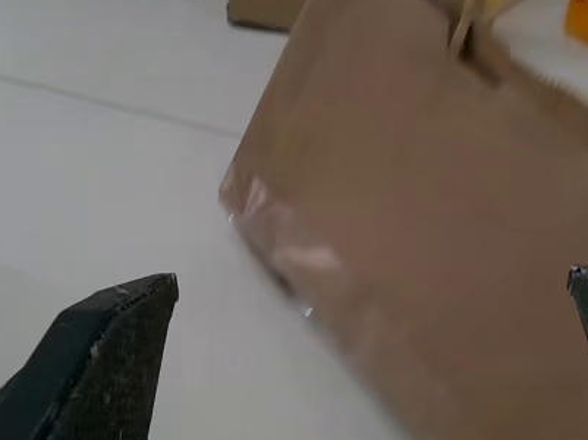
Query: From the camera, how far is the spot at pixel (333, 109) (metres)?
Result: About 0.250 m
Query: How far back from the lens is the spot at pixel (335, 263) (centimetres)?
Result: About 24.3 cm
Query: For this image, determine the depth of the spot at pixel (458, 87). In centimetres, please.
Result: About 20.9 cm
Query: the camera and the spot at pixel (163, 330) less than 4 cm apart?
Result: No
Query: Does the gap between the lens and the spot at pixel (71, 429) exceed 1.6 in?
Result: Yes
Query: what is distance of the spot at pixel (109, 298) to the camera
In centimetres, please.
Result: About 8.6 cm
